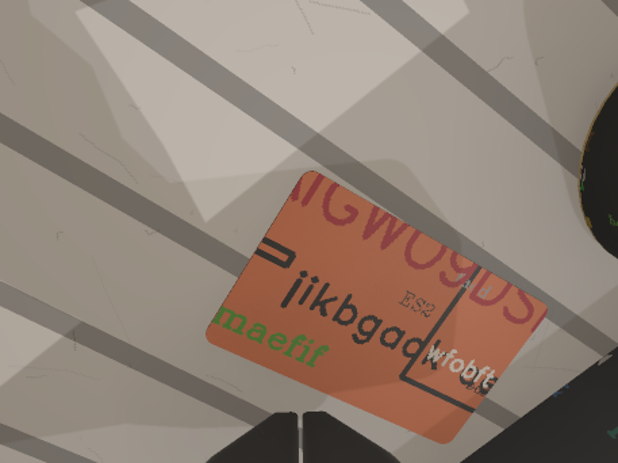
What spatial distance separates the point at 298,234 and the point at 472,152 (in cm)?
5.0

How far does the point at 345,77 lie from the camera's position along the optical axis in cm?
12.8

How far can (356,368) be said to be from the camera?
0.516ft

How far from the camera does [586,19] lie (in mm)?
134

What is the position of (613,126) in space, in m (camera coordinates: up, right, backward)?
(0.026, 0.074, -0.132)

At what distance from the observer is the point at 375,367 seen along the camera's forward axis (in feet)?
0.52

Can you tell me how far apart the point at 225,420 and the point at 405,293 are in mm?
62

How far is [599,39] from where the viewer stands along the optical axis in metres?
0.14

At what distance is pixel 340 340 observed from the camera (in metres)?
0.15

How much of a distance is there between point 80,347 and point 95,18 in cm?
8.1

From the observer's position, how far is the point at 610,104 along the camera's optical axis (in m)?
0.14

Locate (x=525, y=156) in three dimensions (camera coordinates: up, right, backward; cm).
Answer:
(2.0, 5.7, -14.4)

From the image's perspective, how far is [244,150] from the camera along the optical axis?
5.13 inches

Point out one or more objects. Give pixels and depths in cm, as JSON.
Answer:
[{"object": "card", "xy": [373, 312], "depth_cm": 15.2}]
